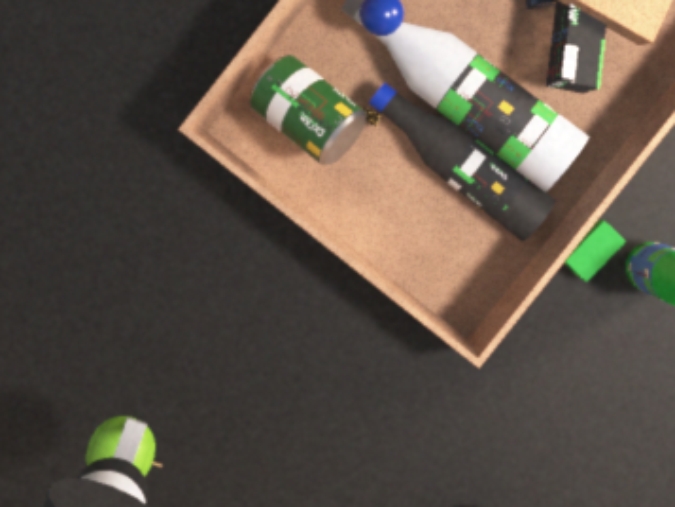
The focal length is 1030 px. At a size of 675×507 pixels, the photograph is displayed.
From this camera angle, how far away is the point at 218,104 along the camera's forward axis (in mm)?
1130

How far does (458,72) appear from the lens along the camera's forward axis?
1.08 meters

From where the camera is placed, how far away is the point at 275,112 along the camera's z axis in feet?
3.54

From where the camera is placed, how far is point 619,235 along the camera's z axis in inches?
45.04

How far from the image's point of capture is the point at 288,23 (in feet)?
3.78

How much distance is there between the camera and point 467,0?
116.2cm

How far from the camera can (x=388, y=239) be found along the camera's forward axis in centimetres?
118.9
